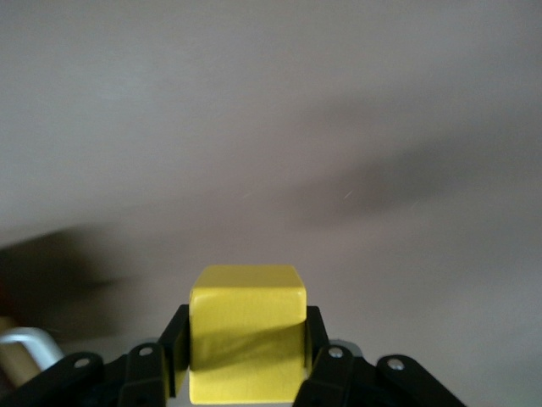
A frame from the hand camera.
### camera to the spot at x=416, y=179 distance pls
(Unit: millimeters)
415 millimeters.

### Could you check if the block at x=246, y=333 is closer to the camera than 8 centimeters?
No.

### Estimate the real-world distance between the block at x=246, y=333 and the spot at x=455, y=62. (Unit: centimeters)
38.1 centimeters.

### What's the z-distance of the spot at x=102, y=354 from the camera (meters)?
0.519 meters.

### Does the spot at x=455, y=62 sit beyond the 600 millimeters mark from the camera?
No.

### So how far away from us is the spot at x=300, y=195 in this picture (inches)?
16.7 inches.

